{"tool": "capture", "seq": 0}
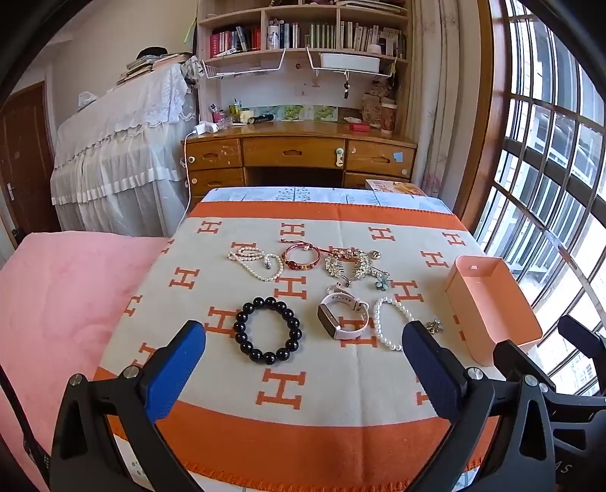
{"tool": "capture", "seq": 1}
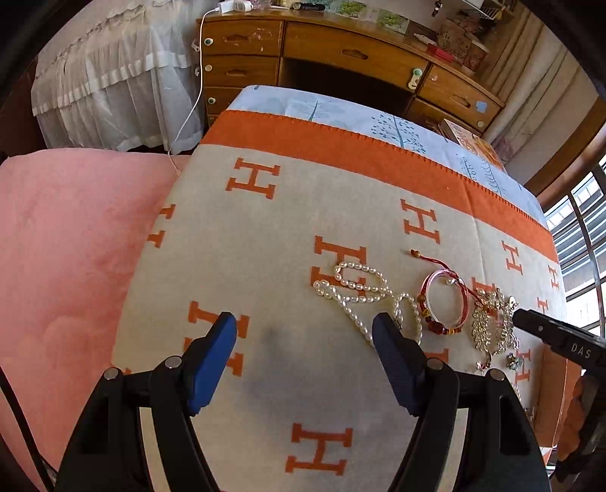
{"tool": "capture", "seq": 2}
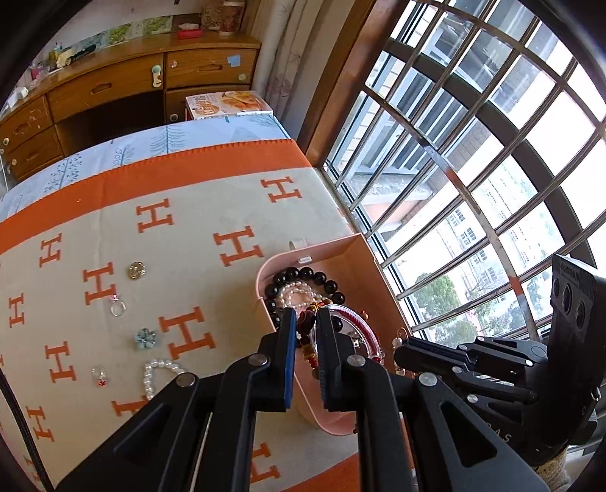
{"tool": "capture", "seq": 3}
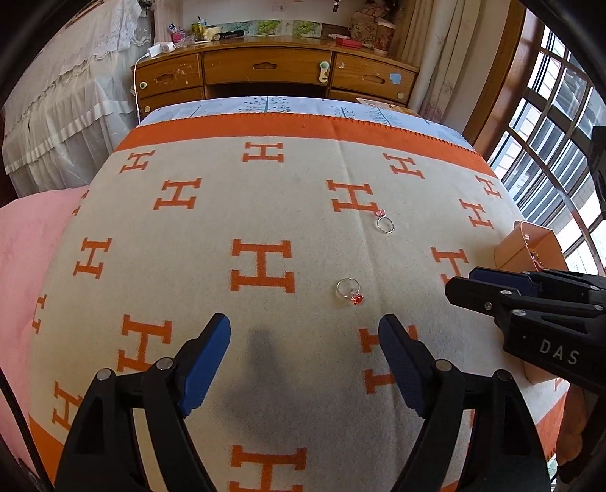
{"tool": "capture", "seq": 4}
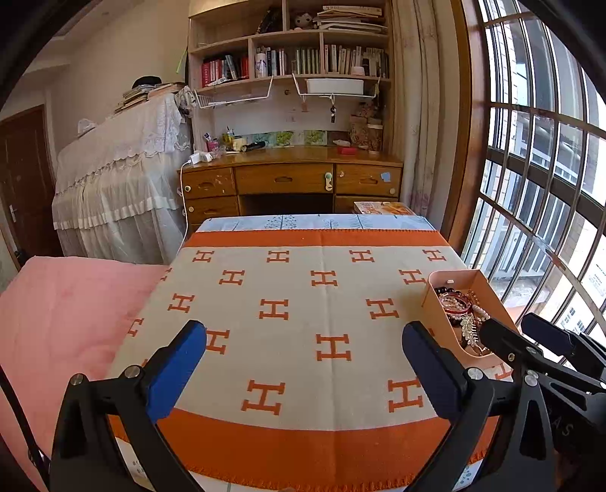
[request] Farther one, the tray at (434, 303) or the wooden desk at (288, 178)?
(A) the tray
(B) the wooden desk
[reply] B
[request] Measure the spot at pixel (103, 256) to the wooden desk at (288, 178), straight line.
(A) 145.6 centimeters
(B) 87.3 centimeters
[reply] A
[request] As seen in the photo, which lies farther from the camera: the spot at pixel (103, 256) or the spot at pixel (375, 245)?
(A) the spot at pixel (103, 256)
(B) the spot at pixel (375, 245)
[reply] A
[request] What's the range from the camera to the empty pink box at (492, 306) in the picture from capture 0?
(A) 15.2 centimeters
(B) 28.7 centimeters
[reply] B
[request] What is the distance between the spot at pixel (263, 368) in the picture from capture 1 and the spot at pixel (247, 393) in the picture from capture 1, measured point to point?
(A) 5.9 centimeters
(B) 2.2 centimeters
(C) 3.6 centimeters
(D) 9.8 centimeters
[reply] B
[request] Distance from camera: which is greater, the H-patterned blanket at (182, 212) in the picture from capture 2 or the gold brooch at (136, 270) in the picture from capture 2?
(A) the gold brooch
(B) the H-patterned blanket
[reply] B
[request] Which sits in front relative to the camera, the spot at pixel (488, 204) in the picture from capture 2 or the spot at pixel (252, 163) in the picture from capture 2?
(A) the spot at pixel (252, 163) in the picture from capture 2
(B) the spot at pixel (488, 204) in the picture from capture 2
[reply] A
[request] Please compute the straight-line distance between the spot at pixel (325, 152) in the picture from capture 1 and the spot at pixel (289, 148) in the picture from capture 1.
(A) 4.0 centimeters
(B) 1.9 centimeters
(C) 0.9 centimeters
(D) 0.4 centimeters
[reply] A
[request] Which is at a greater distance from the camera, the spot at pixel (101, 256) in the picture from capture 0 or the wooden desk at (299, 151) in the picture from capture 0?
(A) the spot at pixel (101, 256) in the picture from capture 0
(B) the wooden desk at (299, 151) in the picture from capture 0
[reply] B
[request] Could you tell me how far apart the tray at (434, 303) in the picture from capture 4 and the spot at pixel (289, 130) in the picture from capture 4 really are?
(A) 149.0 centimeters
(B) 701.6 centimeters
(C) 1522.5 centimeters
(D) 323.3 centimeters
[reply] A
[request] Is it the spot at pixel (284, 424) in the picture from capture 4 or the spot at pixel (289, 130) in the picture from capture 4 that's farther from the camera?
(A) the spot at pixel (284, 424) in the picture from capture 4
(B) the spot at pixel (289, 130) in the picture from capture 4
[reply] B
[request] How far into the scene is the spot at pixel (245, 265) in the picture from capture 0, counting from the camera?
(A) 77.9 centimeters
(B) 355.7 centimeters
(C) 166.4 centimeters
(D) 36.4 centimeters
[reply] D
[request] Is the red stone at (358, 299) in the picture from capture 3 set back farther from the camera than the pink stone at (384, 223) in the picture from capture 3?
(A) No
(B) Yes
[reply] A
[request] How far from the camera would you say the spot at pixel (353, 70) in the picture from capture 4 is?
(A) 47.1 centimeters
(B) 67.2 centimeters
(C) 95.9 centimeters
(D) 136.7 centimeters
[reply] C
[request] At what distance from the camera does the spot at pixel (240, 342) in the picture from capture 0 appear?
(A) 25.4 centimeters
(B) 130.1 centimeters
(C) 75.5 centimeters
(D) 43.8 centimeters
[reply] A
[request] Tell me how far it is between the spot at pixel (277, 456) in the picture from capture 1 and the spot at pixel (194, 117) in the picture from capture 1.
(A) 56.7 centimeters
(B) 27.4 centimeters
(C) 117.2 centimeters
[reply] C
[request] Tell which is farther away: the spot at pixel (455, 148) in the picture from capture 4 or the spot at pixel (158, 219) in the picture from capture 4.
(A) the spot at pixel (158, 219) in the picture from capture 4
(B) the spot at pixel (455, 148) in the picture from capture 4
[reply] A
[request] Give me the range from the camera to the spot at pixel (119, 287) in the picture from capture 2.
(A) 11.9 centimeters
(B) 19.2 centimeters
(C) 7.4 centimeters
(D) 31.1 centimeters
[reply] B
